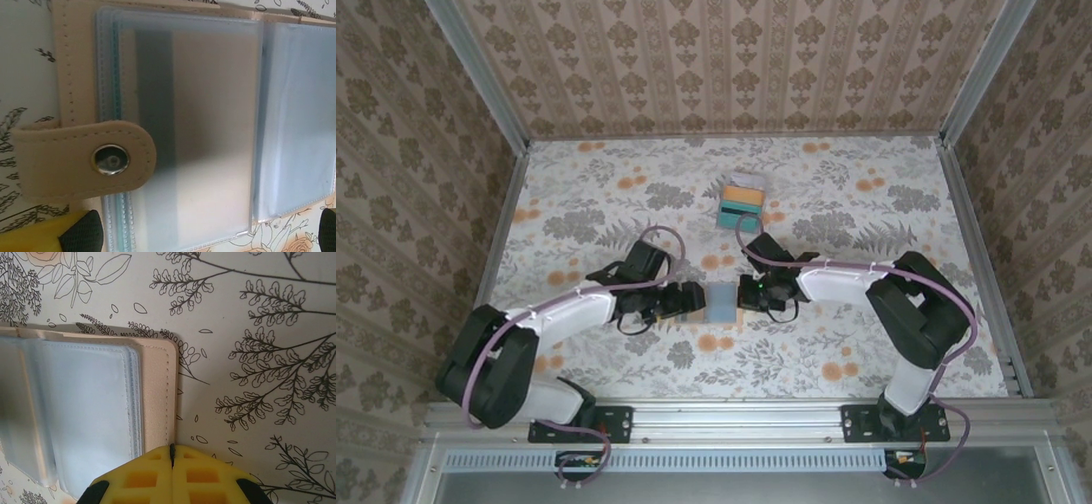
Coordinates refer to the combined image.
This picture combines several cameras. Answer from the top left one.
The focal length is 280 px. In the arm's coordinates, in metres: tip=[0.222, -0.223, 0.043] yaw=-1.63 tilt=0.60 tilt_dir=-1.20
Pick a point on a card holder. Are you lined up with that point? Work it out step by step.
Card holder: at (189, 129)
Spot straight below the gripper: (181, 196)
Error right in the picture ≈ 0.003 m
Error up in the picture ≈ 0.027 m
Picture right, in the arm's axes = (cos(yaw), sin(yaw)) = (cos(-1.63), sin(-1.63)) = (-0.059, -0.998)
Picture up, in the arm's axes = (-sin(yaw), cos(yaw)) = (0.998, -0.059)
Move = error right * picture right + error up * picture up = 0.003 * (-0.059, -0.998) + 0.027 * (0.998, -0.059) = (0.027, -0.005) m
New position = tip + move = (0.222, -0.223) + (0.027, -0.005) = (0.249, -0.228) m
Distance to move = sqrt(0.027^2 + (-0.005)^2) = 0.027 m
Lined up (within 0.02 m)? 0.027 >= 0.02, so no
